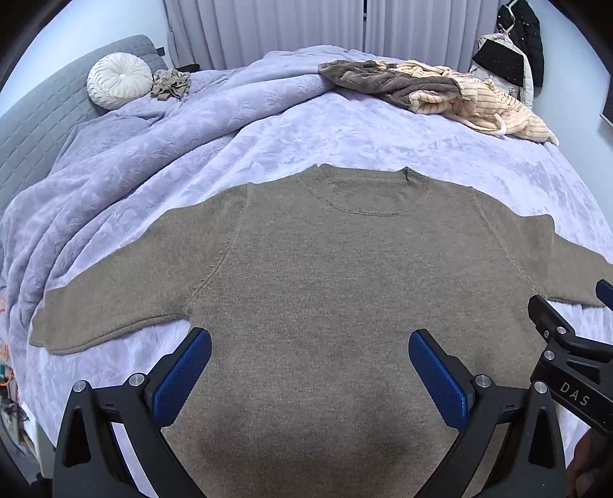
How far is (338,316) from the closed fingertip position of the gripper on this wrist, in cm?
8.2

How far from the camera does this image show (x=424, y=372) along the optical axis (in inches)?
3.39

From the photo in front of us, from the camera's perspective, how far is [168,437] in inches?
5.58

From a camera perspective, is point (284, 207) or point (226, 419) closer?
point (226, 419)

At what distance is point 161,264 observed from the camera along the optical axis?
9.48 inches

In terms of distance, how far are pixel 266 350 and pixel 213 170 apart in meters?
0.298

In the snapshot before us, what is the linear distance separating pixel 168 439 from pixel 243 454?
0.249ft

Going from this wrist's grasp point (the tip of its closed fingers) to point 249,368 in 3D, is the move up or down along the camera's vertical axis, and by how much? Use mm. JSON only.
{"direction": "down", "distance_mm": 58}

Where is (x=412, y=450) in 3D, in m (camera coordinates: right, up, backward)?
(0.084, -0.152, -0.129)

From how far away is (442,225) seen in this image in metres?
0.258

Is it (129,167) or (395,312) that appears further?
(129,167)

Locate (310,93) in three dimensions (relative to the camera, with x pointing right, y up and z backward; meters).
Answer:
(0.007, 0.437, -0.504)

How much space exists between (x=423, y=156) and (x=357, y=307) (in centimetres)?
29.8

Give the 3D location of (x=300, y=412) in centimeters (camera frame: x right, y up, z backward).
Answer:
(-0.6, -12.1, -16.0)

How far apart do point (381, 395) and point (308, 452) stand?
7.5 centimetres

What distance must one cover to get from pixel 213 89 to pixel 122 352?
3.575 feet

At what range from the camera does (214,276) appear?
0.755 feet

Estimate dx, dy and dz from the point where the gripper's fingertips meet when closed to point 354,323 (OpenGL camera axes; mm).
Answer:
(41, -21, -71)

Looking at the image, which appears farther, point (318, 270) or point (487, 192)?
point (487, 192)

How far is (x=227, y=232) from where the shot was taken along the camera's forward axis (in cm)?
26.2

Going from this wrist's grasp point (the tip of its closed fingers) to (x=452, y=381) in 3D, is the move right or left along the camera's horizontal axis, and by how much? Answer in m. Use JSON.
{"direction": "right", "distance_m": 0.051}

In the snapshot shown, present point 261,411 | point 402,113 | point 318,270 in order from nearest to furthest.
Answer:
point 261,411 < point 318,270 < point 402,113

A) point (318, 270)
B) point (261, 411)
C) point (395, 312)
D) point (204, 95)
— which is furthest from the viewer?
point (204, 95)

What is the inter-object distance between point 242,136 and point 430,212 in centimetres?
35.5

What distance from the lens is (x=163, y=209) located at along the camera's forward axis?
1.014ft

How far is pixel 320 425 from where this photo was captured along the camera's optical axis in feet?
0.501

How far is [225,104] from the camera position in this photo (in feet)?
1.277
